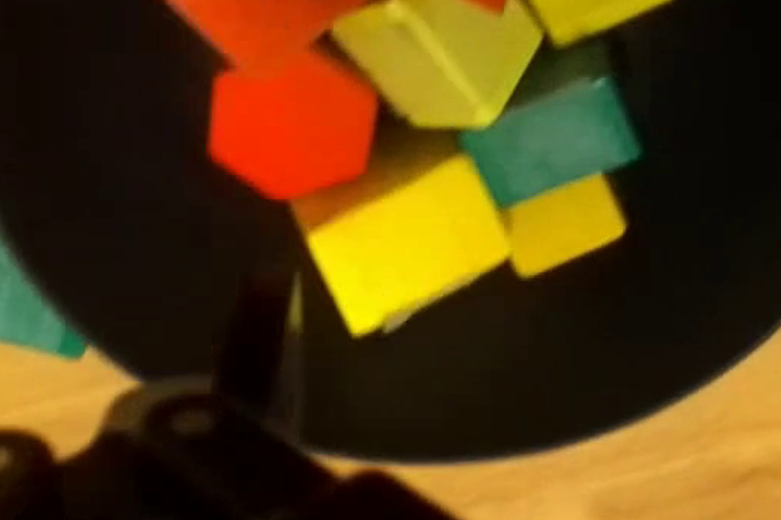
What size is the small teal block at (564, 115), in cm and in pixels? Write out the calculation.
True size ≈ 3.5 cm
Edge pixels: (464, 150), (620, 96)
Size in pixels = √((620 - 464)² + (150 - 96)²) = 165 px
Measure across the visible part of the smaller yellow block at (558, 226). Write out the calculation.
True size ≈ 2.6 cm
Edge pixels: (511, 246), (617, 202)
Size in pixels = √((617 - 511)² + (246 - 202)²) = 115 px
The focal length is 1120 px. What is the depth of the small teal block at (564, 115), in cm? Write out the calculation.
Depth = focal length · true size / size in pixels = 1120 · 3.5 / 165 = 23.8 cm
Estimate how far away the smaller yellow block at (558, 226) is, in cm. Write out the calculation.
Depth = focal length · true size / size in pixels = 1120 · 2.6 / 115 = 25.3 cm
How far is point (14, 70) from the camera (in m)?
0.208
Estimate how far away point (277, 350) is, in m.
0.131
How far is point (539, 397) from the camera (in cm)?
25.8
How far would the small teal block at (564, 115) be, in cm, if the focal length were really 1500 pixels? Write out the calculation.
Depth = focal length · true size / size in pixels = 1500 · 3.5 / 165 = 31.8 cm
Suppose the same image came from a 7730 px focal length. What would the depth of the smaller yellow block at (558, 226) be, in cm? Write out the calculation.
Depth = focal length · true size / size in pixels = 7730 · 2.6 / 115 = 174.8 cm
